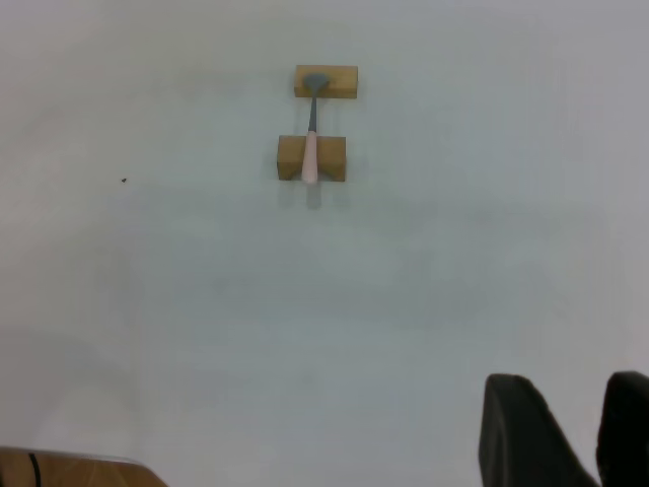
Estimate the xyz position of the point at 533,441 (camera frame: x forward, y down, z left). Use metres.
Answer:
(0.095, 0.030, -0.033)

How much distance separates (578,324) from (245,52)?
40.8 cm

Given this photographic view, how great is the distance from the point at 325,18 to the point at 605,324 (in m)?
0.409

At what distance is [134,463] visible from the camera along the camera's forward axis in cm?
44.4

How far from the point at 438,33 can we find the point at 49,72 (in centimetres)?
39.7

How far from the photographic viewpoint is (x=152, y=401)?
465 mm

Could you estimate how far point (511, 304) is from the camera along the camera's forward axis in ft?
1.623

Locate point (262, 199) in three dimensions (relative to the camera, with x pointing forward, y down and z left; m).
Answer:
(0.549, -0.044, 0.051)

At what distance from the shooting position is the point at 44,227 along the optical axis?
0.540m

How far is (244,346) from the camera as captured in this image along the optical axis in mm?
483

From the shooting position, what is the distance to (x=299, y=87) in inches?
23.69

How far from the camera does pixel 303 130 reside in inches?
23.03

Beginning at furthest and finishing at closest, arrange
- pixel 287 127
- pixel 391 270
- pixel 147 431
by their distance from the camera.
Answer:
pixel 287 127
pixel 391 270
pixel 147 431

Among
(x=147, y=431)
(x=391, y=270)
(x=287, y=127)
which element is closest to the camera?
(x=147, y=431)

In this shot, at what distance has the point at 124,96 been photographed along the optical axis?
60.9 cm

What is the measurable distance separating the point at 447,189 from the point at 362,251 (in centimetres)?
9.9

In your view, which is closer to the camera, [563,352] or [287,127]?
[563,352]

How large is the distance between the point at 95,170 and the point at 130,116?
68 millimetres

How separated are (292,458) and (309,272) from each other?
14.8 cm

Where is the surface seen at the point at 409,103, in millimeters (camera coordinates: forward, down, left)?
(597, -140, -86)

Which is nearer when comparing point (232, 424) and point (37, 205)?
point (232, 424)

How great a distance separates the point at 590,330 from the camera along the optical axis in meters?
0.483
